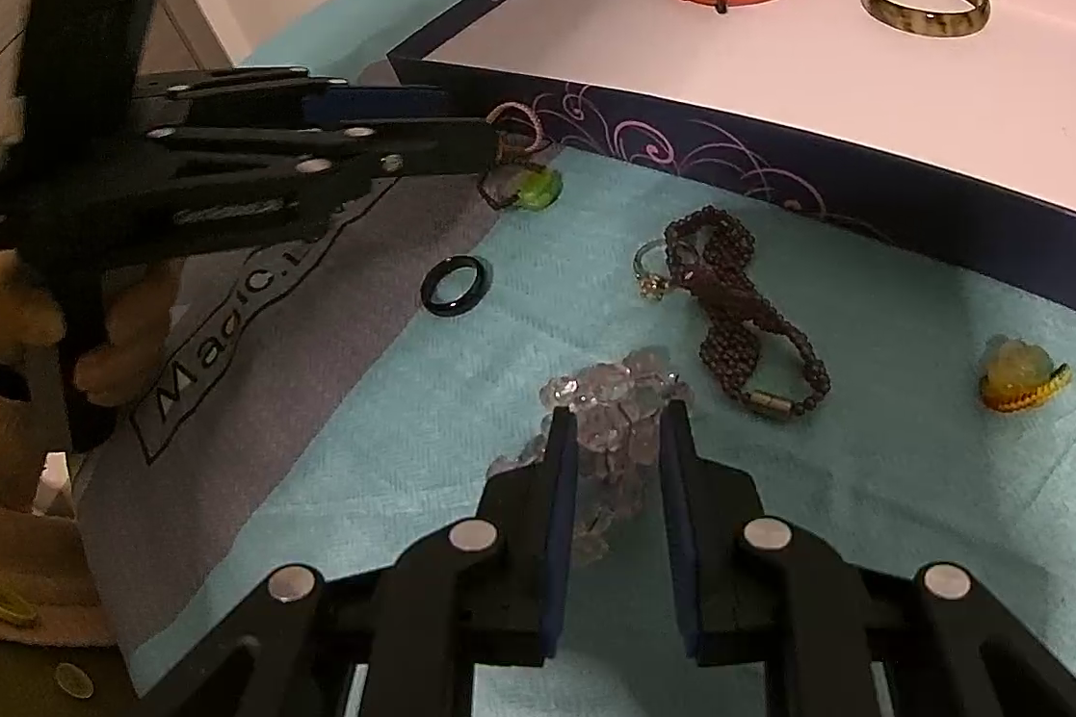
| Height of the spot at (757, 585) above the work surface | 0.041 m |
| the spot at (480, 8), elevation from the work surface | 0.022 m |
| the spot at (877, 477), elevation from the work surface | 0.000 m |
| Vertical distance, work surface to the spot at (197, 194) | 0.077 m |
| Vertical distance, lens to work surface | 0.126 m |
